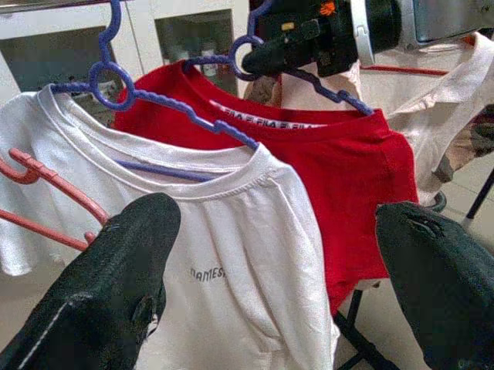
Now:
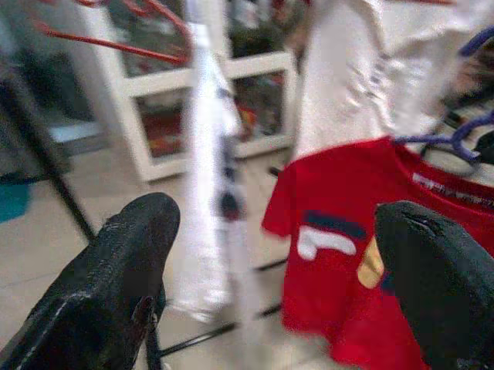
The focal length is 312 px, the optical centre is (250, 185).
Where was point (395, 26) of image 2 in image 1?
[383, 98]
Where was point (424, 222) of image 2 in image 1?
on the gripper
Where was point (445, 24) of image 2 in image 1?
[441, 95]
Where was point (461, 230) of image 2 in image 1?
on the gripper
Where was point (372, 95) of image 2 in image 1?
hidden
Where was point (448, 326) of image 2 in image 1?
on the gripper
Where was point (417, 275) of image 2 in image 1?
on the gripper
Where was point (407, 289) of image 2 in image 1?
on the gripper
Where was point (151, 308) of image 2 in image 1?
on the gripper
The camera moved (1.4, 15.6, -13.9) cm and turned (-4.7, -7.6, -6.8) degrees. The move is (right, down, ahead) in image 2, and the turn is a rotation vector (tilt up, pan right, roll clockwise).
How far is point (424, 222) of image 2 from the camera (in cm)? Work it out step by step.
In image 1: it moves with the camera, so can't triangulate
Estimated depth ≈ 7.9 cm
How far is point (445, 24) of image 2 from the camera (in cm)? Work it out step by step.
In image 1: (441, 95)
Lens distortion: small
With the camera's turn undone = (441, 95) rotated by (4.7, 7.6, 6.8) degrees = (522, 85)
Disparity in x = 522 − 445 = 77 px
Pixels from centre = 522 − 250 = 272 px
Depth = (focal length × move right − pixels from centre × move ahead) / disparity = (312 × 1.4 − 272 × (-13.9)) / 77 = (436.8 − (-3780.8)) / 77 = 4217.6 / 77 = 54.8 cm
